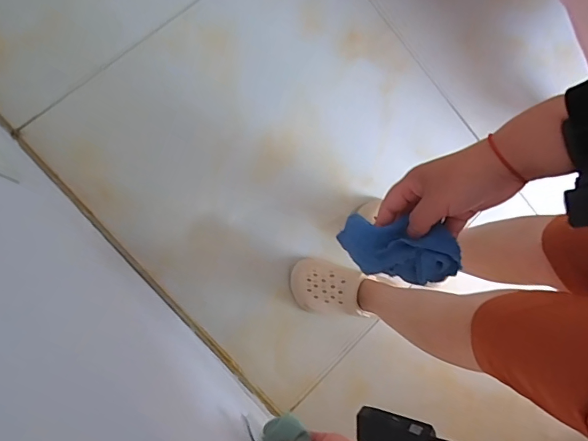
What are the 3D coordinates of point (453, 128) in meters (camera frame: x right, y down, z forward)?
(0.390, -0.224, 1.044)

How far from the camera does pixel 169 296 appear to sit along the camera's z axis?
870 millimetres

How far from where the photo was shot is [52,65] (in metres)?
0.947

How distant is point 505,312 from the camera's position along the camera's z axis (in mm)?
518

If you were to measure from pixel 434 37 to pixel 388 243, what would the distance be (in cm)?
88.5

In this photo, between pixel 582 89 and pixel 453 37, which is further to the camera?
pixel 453 37

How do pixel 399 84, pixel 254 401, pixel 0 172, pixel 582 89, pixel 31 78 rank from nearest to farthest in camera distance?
pixel 582 89 → pixel 0 172 → pixel 254 401 → pixel 31 78 → pixel 399 84

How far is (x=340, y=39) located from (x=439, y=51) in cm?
30.5

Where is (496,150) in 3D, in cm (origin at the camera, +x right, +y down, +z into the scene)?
(16.3, -5.6, 34.4)

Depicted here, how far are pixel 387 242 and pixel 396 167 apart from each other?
2.078 ft

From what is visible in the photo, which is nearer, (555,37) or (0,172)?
(0,172)

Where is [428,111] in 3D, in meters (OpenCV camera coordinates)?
(0.327, -0.266, 1.042)

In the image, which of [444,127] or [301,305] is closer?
[301,305]

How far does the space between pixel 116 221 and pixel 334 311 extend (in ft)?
1.605

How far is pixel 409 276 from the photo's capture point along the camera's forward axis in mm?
436

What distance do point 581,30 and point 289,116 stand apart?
61.9 centimetres

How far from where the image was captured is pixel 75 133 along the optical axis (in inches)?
33.38

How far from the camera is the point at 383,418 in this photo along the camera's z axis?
41.5 centimetres

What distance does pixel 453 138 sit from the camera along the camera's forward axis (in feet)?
3.415

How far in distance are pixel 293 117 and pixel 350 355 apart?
0.565 metres

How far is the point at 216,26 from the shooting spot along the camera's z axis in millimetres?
937

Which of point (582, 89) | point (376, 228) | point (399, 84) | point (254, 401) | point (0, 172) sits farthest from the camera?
point (399, 84)

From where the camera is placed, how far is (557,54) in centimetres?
110.3
